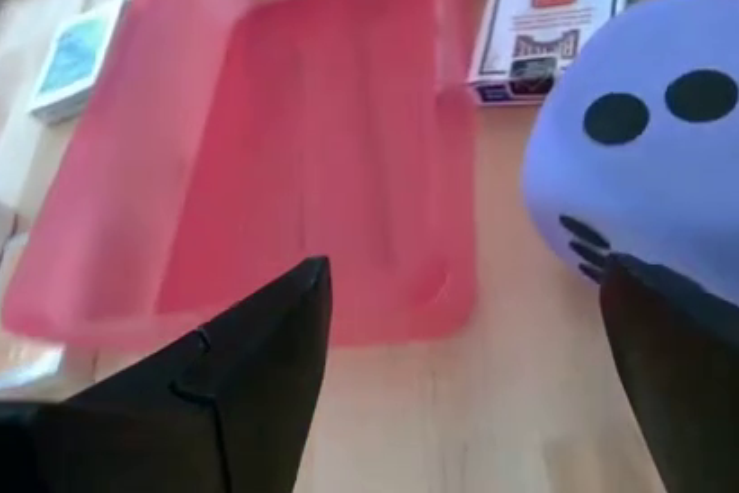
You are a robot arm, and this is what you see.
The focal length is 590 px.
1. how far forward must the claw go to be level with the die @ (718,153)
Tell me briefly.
To be level with the die @ (718,153), the gripper must still advance 3.5 cm.
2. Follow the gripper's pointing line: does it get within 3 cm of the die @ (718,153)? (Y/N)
N
